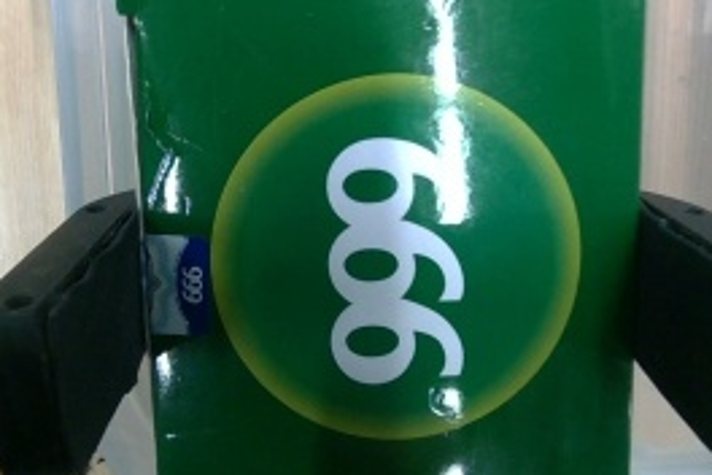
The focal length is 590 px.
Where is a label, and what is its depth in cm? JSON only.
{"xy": [397, 246], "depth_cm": 8.0}
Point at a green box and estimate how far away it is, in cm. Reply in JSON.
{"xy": [389, 109], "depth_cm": 7.8}
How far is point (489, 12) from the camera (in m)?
0.08
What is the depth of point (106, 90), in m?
0.19
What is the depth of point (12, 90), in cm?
19.1
